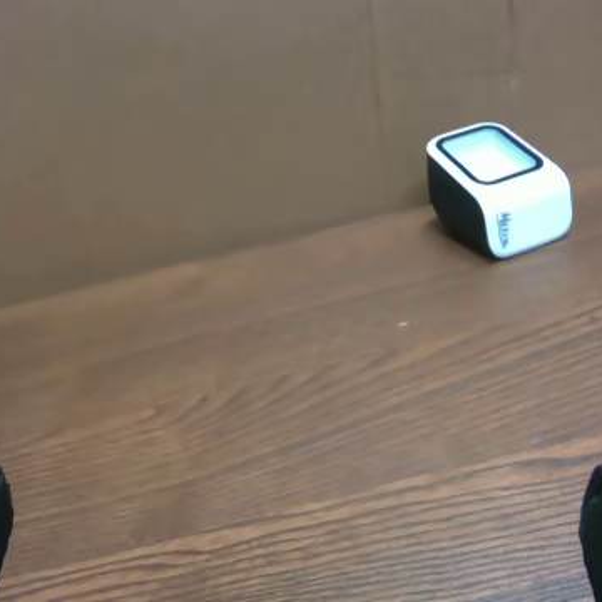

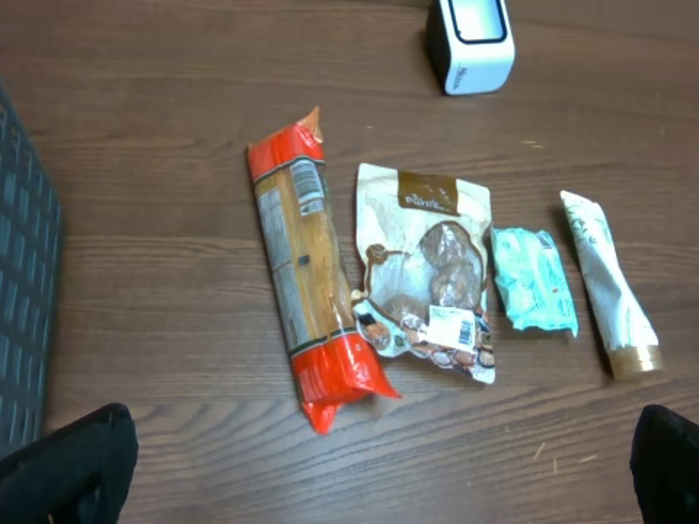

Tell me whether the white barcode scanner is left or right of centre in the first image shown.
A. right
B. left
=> A
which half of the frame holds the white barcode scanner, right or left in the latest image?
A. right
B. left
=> A
